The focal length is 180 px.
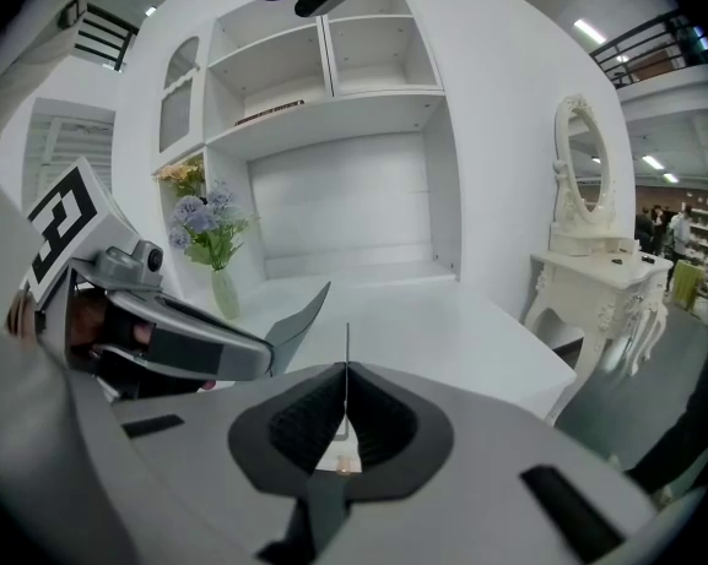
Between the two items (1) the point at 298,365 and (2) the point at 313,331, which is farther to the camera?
(2) the point at 313,331

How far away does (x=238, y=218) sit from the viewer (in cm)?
37.8

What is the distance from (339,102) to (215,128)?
43.1 centimetres

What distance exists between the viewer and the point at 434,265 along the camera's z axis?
62.7 centimetres

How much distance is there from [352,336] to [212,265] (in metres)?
0.368

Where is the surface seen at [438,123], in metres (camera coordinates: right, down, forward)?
(0.254, -0.464, 0.414)

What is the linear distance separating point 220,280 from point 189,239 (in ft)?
0.432

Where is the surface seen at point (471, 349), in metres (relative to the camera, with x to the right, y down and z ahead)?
(0.180, 0.104, 0.252)

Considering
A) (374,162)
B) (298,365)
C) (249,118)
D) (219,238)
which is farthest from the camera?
(374,162)

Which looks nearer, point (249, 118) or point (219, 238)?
point (219, 238)

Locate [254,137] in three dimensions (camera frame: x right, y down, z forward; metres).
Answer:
(-0.312, -0.456, 0.448)

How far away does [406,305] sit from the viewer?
16.33 inches

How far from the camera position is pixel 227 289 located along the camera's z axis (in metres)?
0.401

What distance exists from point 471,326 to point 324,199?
0.633 meters

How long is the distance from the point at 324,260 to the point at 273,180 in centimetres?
39.1

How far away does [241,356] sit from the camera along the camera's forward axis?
103 millimetres

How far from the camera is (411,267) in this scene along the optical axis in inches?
24.74

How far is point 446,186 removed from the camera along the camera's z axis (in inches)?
19.15

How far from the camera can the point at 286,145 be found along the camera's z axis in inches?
21.99

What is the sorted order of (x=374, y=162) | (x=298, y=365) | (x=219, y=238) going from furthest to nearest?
(x=374, y=162) → (x=219, y=238) → (x=298, y=365)

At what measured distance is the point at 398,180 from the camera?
634 mm

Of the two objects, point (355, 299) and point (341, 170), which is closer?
point (355, 299)
